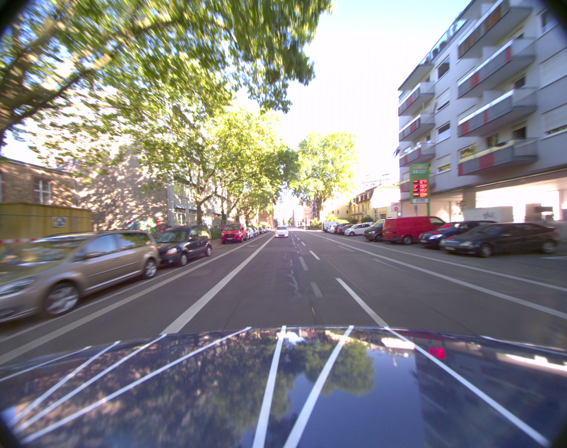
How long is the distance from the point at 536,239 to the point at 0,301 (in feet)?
52.7

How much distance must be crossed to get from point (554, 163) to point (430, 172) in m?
9.55

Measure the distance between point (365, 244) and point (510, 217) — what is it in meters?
9.72

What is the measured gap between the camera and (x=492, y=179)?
13.6m

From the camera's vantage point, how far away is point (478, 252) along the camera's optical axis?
8271 millimetres

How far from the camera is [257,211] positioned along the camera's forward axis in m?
61.3

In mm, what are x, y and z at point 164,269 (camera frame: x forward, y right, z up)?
(8609, -5203, -1869)

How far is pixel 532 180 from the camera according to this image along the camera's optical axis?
11974 millimetres

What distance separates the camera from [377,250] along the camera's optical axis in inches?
466

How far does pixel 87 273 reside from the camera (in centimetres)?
441

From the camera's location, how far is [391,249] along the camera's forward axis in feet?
40.1

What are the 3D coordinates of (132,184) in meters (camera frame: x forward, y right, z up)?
(22.90, -17.51, 4.78)

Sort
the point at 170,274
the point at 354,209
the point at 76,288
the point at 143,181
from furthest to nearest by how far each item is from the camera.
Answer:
the point at 354,209, the point at 143,181, the point at 170,274, the point at 76,288

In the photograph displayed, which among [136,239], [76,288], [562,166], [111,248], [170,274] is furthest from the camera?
[562,166]

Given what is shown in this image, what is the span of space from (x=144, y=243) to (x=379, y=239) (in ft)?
52.0

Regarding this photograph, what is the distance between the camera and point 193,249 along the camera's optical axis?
9.25m

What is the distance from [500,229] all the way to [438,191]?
1138 centimetres

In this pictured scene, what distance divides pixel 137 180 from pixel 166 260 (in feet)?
67.8

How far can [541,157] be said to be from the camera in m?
10.9

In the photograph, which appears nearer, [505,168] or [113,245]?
[113,245]

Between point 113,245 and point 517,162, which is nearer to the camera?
point 113,245

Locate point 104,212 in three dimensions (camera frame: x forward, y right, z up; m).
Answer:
(23.01, -20.77, 1.53)

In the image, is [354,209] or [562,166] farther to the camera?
[354,209]
